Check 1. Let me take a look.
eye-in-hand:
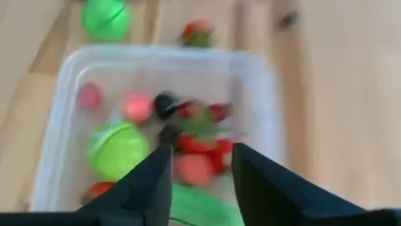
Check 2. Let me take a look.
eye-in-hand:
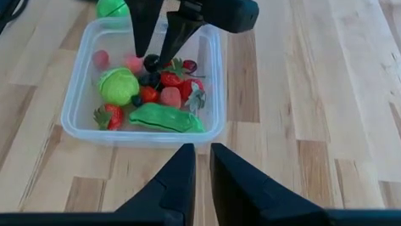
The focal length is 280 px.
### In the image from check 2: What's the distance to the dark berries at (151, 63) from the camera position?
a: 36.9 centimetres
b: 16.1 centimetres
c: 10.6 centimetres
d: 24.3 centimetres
a

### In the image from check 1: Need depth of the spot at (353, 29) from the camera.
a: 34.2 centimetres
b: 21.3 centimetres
a

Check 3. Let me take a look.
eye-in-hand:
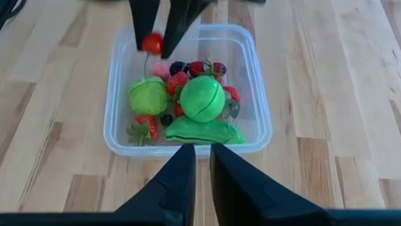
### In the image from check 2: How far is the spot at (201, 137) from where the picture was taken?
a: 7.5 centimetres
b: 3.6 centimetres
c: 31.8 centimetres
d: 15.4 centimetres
c

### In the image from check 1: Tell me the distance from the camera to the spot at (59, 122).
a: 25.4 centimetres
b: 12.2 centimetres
a

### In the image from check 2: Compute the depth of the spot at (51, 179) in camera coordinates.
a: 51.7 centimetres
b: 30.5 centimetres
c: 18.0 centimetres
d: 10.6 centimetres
b

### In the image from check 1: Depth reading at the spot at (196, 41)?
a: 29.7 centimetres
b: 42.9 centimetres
a

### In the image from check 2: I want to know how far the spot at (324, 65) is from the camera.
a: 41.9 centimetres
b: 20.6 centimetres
a

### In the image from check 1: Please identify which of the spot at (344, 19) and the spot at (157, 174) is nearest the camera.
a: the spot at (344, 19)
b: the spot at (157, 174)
b

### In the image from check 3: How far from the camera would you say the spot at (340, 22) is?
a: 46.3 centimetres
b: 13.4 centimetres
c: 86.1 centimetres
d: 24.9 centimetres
a

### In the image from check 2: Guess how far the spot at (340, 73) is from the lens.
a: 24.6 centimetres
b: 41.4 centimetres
b

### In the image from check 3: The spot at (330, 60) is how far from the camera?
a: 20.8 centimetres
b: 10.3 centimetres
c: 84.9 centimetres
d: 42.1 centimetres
d

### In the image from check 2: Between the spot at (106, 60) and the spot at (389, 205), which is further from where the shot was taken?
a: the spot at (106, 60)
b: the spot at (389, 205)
a

